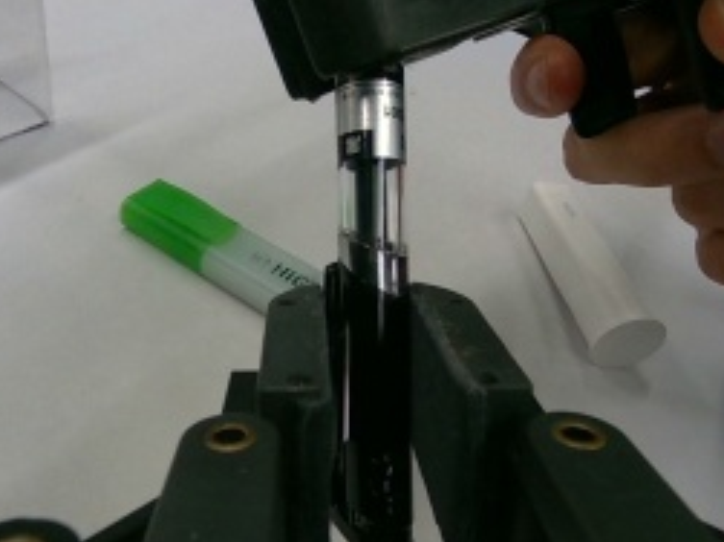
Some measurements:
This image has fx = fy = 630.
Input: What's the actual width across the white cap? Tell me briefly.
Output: Something like 2.5cm.
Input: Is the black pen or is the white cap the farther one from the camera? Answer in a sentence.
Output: The more distant is the white cap.
